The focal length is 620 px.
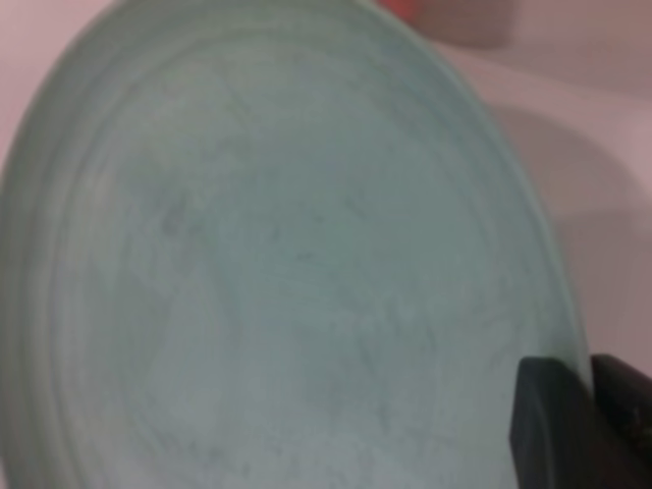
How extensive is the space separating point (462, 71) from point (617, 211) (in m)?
0.09

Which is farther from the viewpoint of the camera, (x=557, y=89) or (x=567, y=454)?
(x=557, y=89)

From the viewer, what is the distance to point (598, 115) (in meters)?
0.23

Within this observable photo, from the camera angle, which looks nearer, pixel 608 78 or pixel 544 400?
pixel 544 400

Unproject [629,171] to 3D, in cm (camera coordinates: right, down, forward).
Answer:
(11.1, -2.8, 22.5)

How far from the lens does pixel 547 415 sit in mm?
103

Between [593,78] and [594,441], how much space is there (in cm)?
18.0

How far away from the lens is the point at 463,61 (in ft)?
0.88

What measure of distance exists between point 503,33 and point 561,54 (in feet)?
0.09

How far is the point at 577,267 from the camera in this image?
0.23 m

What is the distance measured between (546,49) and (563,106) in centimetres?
2.5

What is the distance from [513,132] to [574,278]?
0.06 m

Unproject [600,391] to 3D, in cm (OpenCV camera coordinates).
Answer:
(5.0, 2.5, 11.1)

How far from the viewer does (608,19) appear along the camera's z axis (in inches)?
9.22

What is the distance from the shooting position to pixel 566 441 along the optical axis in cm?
9.5

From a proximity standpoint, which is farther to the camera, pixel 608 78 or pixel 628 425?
pixel 608 78

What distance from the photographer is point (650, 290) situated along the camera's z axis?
218 millimetres

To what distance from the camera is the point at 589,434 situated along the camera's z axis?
0.10m

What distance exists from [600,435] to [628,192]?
153 mm

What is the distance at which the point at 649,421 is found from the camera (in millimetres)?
101

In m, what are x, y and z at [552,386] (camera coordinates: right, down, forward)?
(0.041, 0.024, 0.111)
